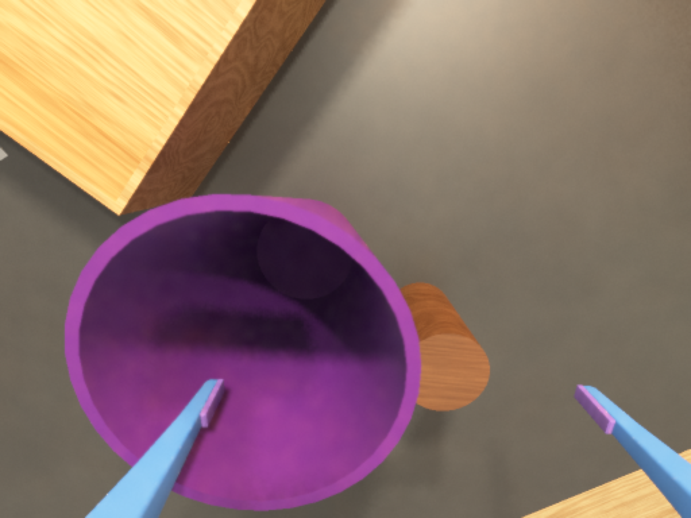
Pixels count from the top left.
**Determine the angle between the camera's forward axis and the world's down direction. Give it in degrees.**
15°

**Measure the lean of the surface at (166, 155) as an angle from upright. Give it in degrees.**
0°

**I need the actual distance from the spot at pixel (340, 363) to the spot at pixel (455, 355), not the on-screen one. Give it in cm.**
4.2 cm

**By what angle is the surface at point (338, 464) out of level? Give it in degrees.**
84°

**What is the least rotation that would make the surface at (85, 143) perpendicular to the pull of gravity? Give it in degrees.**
90°

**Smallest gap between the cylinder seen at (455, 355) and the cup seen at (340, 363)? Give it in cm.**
1.7 cm

